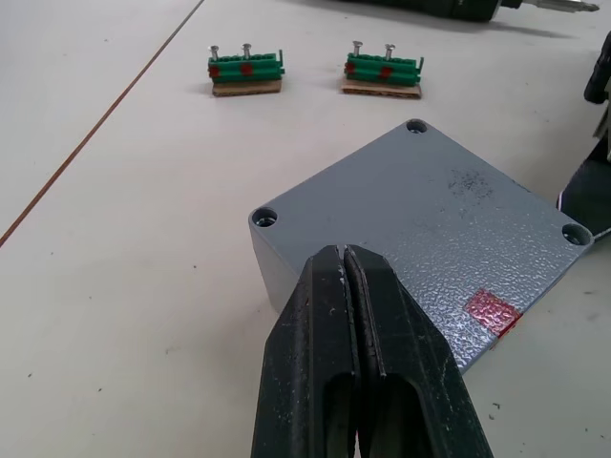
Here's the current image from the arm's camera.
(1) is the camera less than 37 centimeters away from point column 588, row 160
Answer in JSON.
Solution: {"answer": true}
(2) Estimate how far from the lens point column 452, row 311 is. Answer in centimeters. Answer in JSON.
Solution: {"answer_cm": 9.8}
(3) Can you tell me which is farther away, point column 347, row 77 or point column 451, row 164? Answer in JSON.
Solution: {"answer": "point column 347, row 77"}
